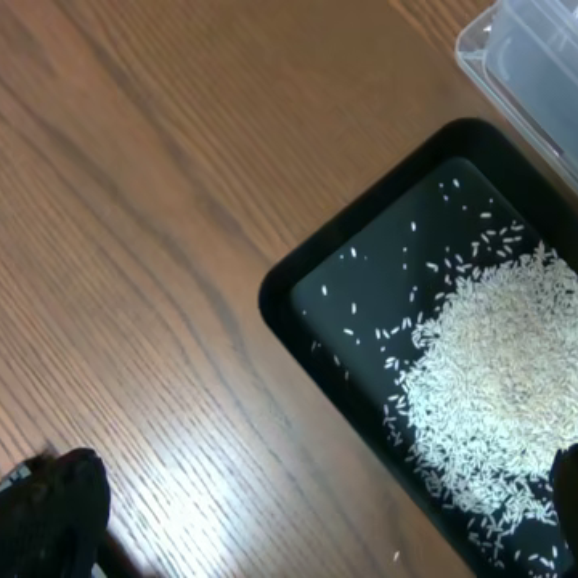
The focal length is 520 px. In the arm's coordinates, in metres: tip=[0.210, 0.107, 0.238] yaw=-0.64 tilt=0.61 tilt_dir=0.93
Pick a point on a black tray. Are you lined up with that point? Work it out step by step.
Black tray: at (407, 227)
Going straight down, the gripper lands at: (324, 398)
Error right in the picture: about 0.055 m
Error up in the picture: about 0.114 m
Picture right, in the arm's axes = (cos(yaw), sin(yaw)) = (cos(-0.64), sin(-0.64)) = (0.802, -0.597)
Picture up, in the arm's axes = (-sin(yaw), cos(yaw)) = (0.597, 0.802)
Move = error right * picture right + error up * picture up = 0.055 * (0.802, -0.597) + 0.114 * (0.597, 0.802) = (0.112, 0.059) m
Target = tip + move = (0.210, 0.107) + (0.112, 0.059) = (0.322, 0.166) m
Length of the move = sqrt(0.112^2 + 0.059^2) = 0.127 m
Lined up (within 0.02 m)? 0.127 >= 0.02, so no
